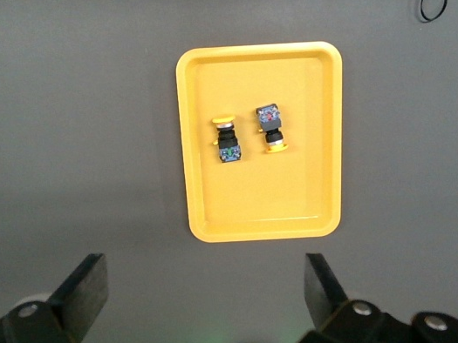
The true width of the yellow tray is 26.2 cm.
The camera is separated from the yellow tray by 60.8 cm.
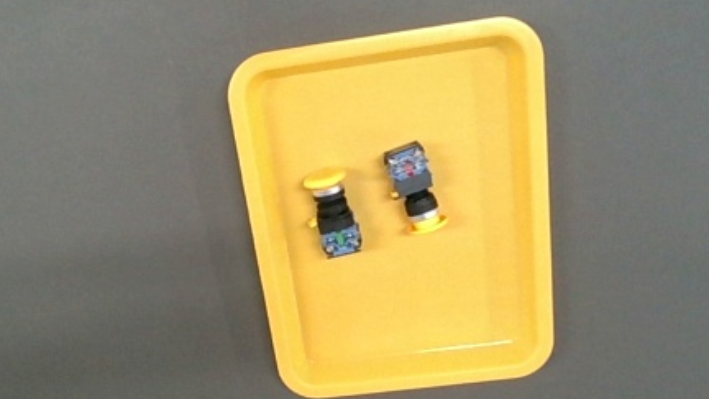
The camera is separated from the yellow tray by 62.2 cm.
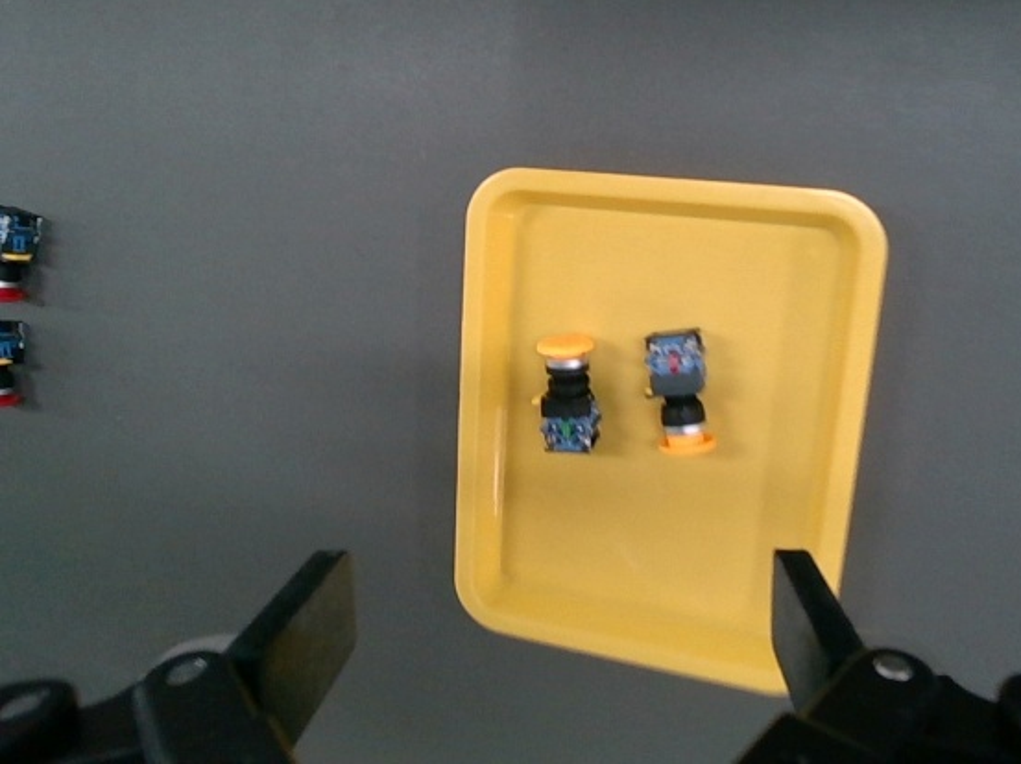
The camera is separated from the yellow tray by 51.6 cm.
